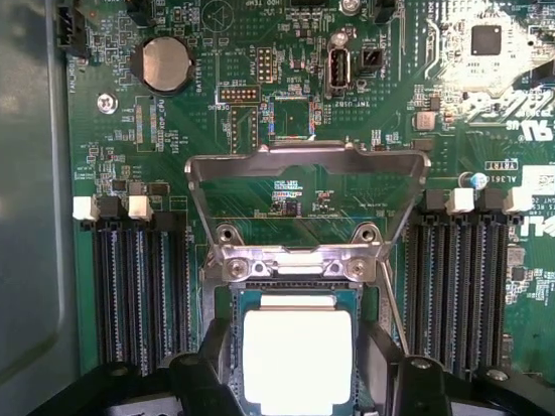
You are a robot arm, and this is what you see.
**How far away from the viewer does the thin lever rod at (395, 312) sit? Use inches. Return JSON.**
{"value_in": 6.2}

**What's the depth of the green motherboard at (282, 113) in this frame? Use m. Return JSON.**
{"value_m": 0.154}

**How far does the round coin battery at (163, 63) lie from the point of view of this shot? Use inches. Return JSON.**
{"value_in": 5.8}

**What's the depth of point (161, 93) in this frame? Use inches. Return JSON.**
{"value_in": 5.9}

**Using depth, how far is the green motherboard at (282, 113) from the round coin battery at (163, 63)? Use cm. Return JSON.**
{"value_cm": 4.8}

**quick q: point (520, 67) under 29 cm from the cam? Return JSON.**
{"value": true}

